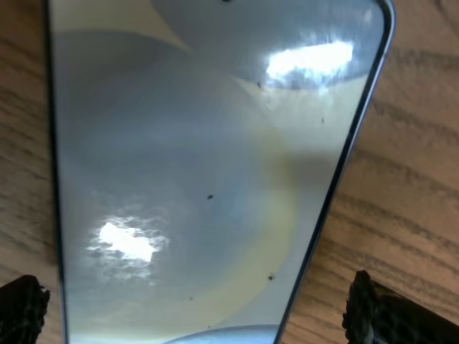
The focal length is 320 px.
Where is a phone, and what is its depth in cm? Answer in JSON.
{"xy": [210, 90], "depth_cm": 8.5}
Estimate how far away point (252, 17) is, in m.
0.079
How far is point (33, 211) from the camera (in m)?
0.099
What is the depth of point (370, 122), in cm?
9.2
